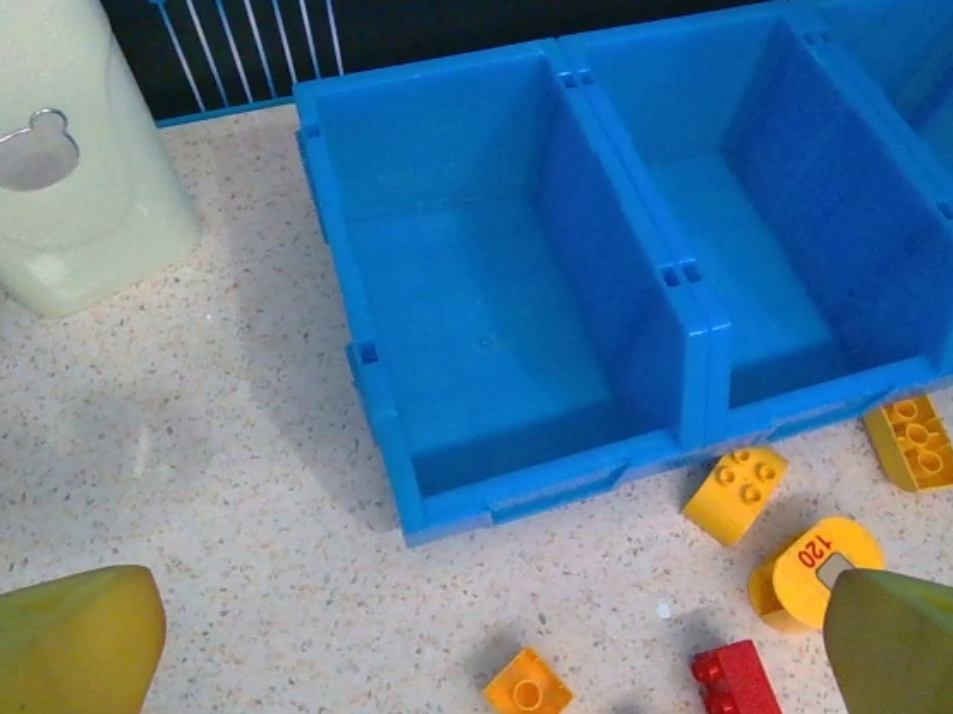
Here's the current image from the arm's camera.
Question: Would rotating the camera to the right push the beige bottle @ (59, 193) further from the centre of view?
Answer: yes

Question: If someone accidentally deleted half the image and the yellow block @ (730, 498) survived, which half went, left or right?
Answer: left

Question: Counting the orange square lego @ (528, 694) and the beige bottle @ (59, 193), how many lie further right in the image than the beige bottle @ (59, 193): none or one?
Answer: one

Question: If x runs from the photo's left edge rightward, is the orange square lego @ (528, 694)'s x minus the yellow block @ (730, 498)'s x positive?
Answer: no

